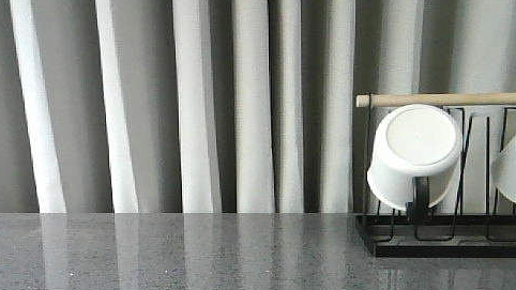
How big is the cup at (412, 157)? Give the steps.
Physical span ≈ 11.6 cm
Opposite edges: (395, 208), (431, 106)
Span in the image = √((431 − 395)² + (208 − 106)²) = 108 px
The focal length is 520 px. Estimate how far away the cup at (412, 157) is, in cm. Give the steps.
Distance = focal length × physical span ÷ span in the image = 520 × 11.6 ÷ 108 = 55.9 cm
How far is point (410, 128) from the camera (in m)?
0.56
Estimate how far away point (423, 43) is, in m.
0.72
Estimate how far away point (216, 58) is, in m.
0.75
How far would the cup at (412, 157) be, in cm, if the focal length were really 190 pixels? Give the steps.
Distance = focal length × physical span ÷ span in the image = 190 × 11.6 ÷ 108 = 20.4 cm
